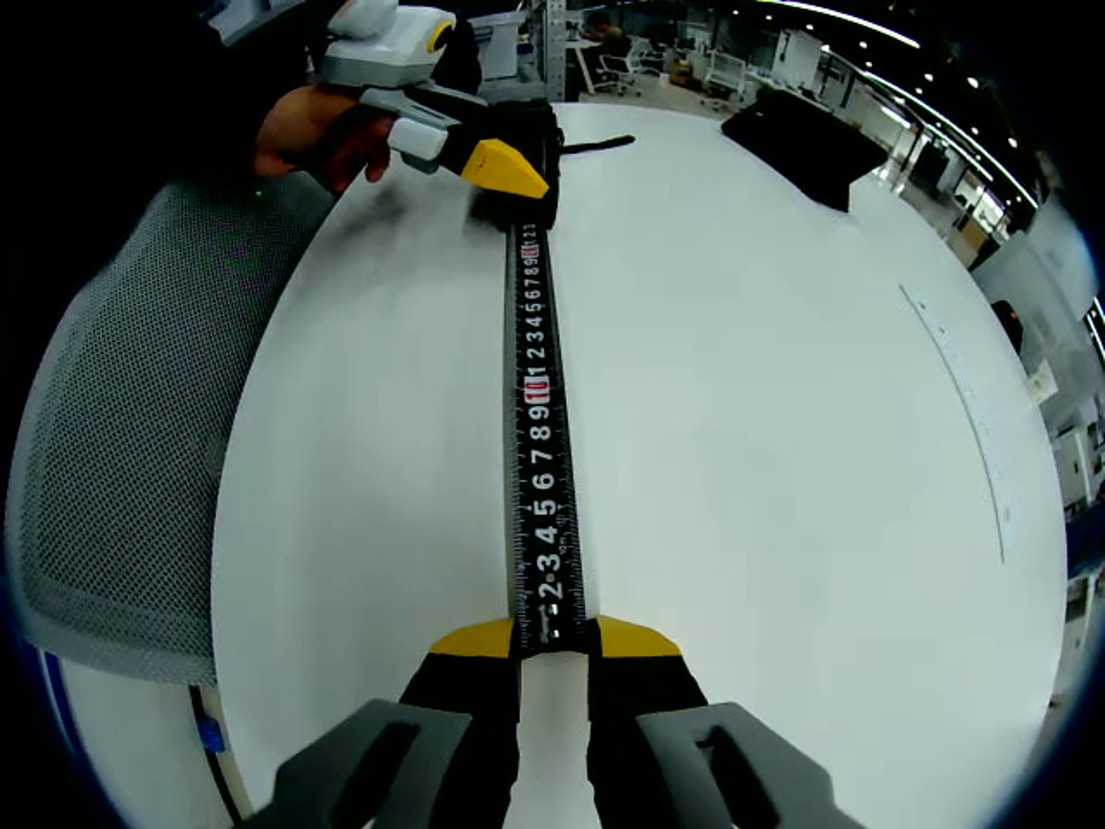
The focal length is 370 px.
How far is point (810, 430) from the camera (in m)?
0.156
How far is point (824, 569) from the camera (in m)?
0.129
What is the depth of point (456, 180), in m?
0.258
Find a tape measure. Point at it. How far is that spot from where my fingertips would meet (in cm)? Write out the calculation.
Where the fingertips would meet: pixel (565, 604), depth ~ 12.5 cm
Tape measure: pixel (549, 612), depth ~ 10.5 cm
Ahead = object depth - fingertip depth = 10.5 - 12.5 = -2.0 cm
Right of the fingertips ~ -0.5 cm
Down from the fingertips ~ -0.7 cm
Straight-line distance = sqrt(ahead**2 + right**2 + down**2) = sqrt((-2.0)**2 + (-0.5)**2 + (-0.7)**2) = 2.2 cm
